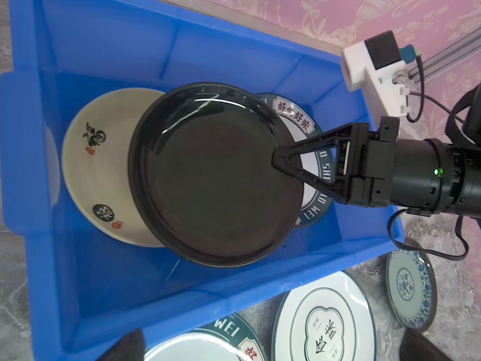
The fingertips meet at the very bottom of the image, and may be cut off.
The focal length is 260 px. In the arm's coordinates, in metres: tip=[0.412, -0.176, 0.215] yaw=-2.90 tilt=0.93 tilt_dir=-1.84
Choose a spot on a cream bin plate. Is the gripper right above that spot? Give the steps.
Cream bin plate: at (97, 166)
Going straight down, the gripper lands at: (182, 316)
Offset right in the picture ≈ -0.065 m
Offset up in the picture ≈ 0.114 m
Picture right, in the arm's axes = (cos(yaw), sin(yaw)) = (cos(-2.90), sin(-2.90)) = (-0.971, -0.239)
Picture up, in the arm's axes = (-sin(yaw), cos(yaw)) = (0.239, -0.971)
Move = offset right · picture right + offset up · picture up = -0.065 · (-0.971, -0.239) + 0.114 · (0.239, -0.971) = (0.090, -0.095) m
New position = tip + move = (0.412, -0.176) + (0.090, -0.095) = (0.502, -0.271) m
Length of the move = √(0.090² + (-0.095)²) = 0.131 m
Lined up (within 0.02 m)? 0.131 ≥ 0.02, so no
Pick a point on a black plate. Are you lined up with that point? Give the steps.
Black plate: at (212, 174)
Going straight down, the gripper lands at: (182, 316)
Offset right in the picture ≈ 0.021 m
Offset up in the picture ≈ 0.106 m
Picture right, in the arm's axes = (cos(yaw), sin(yaw)) = (cos(-2.90), sin(-2.90)) = (-0.971, -0.239)
Picture up, in the arm's axes = (-sin(yaw), cos(yaw)) = (0.239, -0.971)
Move = offset right · picture right + offset up · picture up = 0.021 · (-0.971, -0.239) + 0.106 · (0.239, -0.971) = (0.005, -0.108) m
New position = tip + move = (0.412, -0.176) + (0.005, -0.108) = (0.417, -0.284) m
Length of the move = √(0.005² + (-0.108)²) = 0.108 m
Lined up (within 0.02 m)? 0.108 ≥ 0.02, so no
